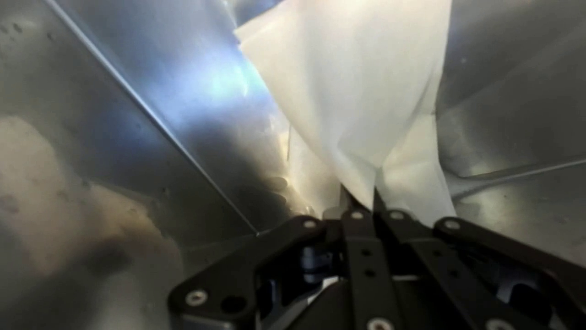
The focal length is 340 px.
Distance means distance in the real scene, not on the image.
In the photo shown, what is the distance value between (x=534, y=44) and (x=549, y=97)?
33 millimetres

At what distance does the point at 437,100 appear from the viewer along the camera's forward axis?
0.493 ft

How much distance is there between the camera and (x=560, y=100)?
0.499 feet

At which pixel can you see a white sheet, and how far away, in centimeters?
(357, 82), 12.9 centimeters

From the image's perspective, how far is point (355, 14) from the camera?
11.7cm

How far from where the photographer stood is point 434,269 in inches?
3.56

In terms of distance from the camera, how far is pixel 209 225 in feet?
0.705

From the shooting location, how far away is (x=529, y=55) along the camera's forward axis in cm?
13.5

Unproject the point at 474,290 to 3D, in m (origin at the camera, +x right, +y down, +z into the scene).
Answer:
(0.043, 0.030, 0.081)

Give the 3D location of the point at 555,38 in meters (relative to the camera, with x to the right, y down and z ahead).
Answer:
(0.101, -0.049, 0.130)

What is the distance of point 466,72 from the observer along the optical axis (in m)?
0.140

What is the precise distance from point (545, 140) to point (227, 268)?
0.168 m

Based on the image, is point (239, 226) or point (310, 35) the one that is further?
point (239, 226)

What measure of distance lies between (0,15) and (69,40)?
21 mm

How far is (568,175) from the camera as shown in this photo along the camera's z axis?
0.188 metres

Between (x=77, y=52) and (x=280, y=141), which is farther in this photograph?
(x=280, y=141)

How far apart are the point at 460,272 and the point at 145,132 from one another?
139mm

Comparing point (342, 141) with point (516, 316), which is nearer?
point (516, 316)
